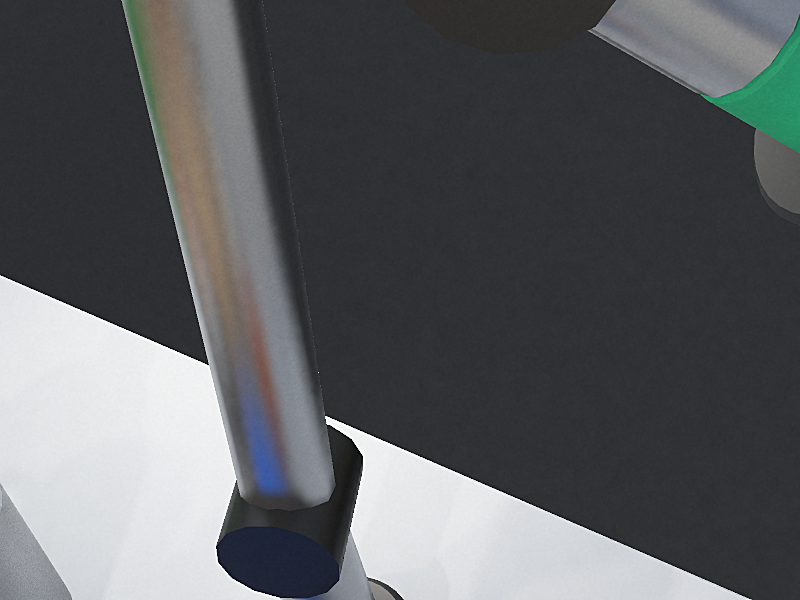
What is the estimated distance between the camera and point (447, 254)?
6.418 ft

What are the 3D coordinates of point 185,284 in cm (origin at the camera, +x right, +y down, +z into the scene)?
(-34.3, -2.5, 201.9)

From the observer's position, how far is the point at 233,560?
0.528 metres

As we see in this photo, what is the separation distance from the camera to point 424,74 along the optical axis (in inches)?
91.75

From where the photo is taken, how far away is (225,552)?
52.4cm

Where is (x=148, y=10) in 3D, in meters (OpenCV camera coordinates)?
(-0.070, -0.081, 0.352)

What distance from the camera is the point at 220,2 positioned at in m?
0.351

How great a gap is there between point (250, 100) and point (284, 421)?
0.471 ft

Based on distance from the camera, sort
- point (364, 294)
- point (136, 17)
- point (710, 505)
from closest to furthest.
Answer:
point (136, 17)
point (710, 505)
point (364, 294)

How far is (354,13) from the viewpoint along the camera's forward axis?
2536 mm

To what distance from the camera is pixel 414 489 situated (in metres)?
0.711

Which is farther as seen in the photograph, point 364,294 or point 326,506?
point 364,294

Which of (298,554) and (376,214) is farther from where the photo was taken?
(376,214)

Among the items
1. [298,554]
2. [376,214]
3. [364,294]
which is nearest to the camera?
[298,554]

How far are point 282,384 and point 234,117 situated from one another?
120 mm

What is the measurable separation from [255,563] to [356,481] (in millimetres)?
56

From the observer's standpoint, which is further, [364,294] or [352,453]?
[364,294]

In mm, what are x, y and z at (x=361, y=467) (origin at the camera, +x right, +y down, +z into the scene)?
(-17, 74, 558)

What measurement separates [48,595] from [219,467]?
13.0cm

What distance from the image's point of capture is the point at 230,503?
1.754 feet

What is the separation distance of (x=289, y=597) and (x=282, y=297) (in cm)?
16.7

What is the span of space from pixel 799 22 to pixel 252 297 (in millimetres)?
205

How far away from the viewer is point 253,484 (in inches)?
19.86
